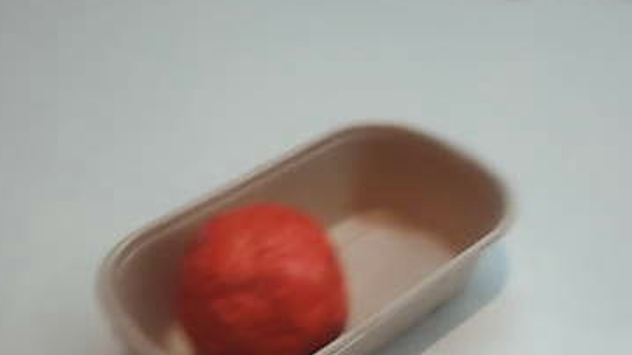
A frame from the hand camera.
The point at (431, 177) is 32mm above the work surface.
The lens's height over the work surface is 280mm.
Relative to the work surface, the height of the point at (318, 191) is 27mm.
